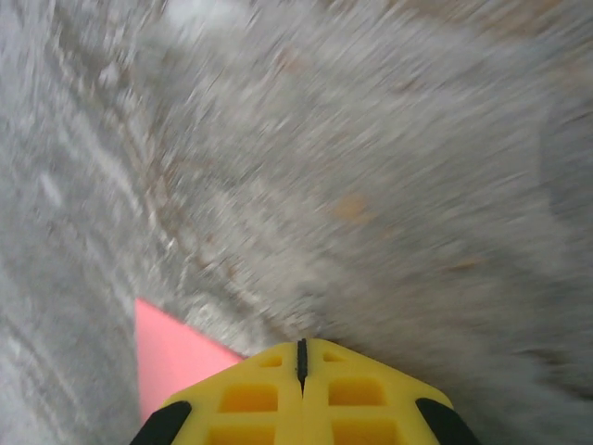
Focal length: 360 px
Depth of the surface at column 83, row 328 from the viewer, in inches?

7.9 in

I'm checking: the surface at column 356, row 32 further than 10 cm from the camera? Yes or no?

No

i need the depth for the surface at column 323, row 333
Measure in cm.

9.3 cm

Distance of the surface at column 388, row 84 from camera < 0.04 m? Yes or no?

No

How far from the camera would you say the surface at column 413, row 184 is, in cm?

7.3 cm

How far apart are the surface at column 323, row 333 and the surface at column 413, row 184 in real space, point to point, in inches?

1.8 in

